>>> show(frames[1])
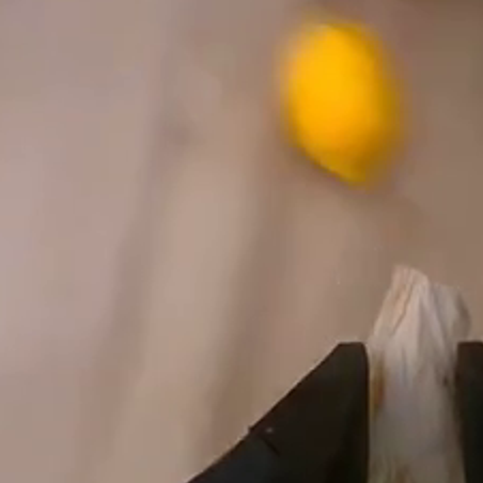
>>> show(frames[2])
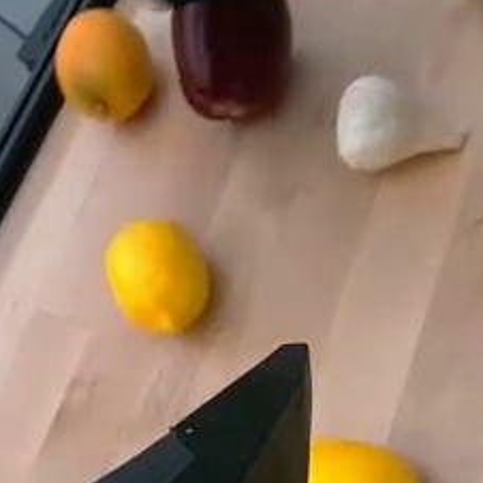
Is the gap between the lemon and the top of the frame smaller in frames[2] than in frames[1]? No
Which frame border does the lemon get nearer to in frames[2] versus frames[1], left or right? Left
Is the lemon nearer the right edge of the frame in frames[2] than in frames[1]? No
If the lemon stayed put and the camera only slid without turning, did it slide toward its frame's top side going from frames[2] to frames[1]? No
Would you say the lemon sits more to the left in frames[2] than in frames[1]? Yes
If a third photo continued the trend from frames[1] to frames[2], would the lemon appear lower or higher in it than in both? Lower
